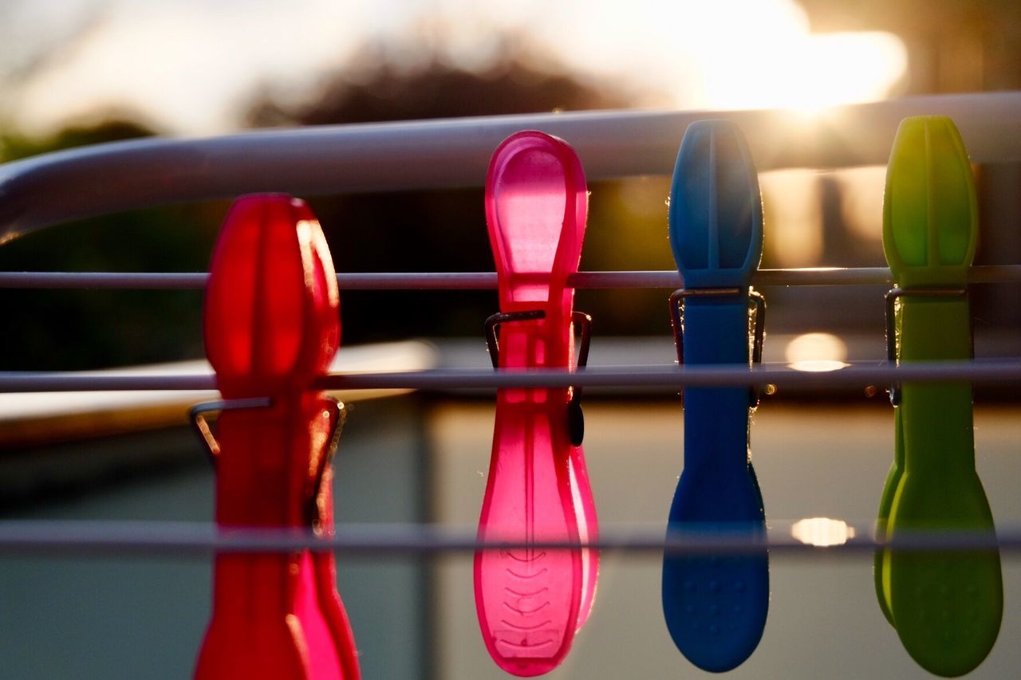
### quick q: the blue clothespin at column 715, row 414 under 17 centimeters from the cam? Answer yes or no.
no

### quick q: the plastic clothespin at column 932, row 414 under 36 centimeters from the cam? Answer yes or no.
yes

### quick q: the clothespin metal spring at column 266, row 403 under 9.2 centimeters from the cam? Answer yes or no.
no

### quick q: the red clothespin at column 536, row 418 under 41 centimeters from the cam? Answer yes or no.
yes

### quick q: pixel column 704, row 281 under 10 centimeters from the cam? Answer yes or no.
no

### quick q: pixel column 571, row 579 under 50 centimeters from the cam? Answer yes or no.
yes

